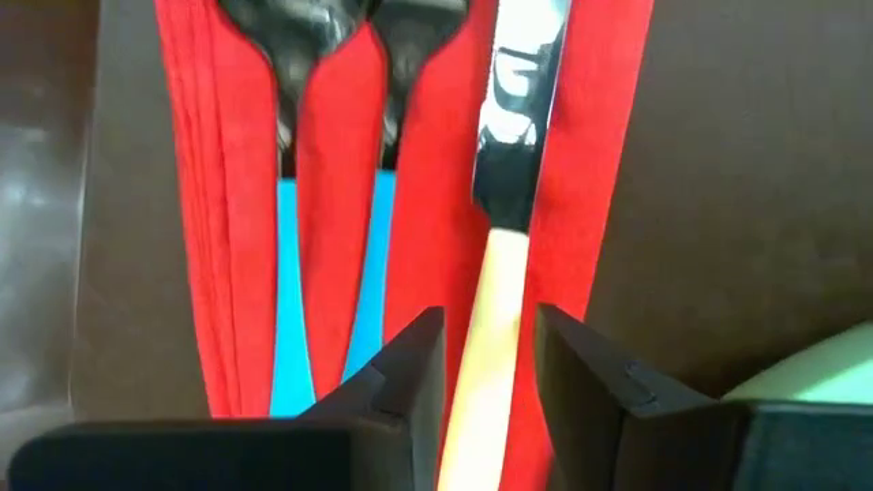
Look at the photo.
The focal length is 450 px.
Before approaching the red napkin at (220, 77), how far must I move horizontally and vertically to be lined up (cm)? -> 6.9 cm to the left, 5.7 cm up
Does reaching the spoon at (298, 29) mean moving the hand left or right? -> left
Before approaching the knife at (532, 21), how far must I move horizontally and vertically to be lined up (cm)? -> 1.0 cm to the right, 6.9 cm up
In the direction the gripper is pointing, how far off is the red napkin at (220, 77) (cm)? -> 2.7 cm
In the direction the gripper is pointing, how far off is the spoon at (298, 29) (cm)? -> 2.7 cm
How far does the hand need to go straight ahead to be even with the knife at (532, 21) (cm)? -> 1.9 cm
